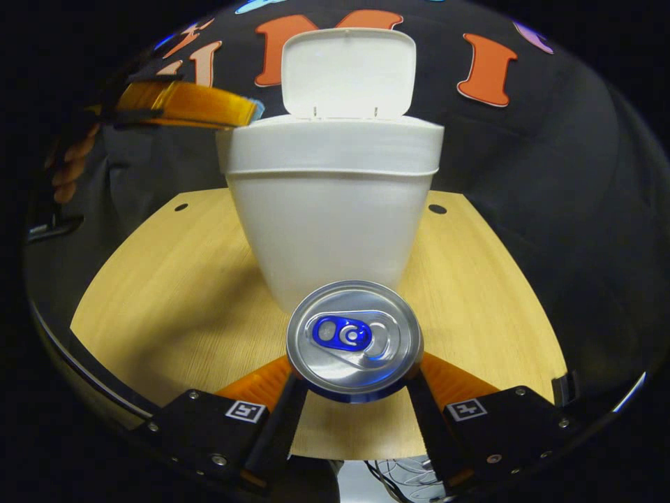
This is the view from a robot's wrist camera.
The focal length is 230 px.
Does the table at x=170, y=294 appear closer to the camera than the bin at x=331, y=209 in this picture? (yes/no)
no
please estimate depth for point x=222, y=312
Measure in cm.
30.0 centimetres
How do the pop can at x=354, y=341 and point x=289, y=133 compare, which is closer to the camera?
the pop can at x=354, y=341
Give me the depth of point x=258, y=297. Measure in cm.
32.1 centimetres
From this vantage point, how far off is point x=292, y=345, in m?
0.103 metres
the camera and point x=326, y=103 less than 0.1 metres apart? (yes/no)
no
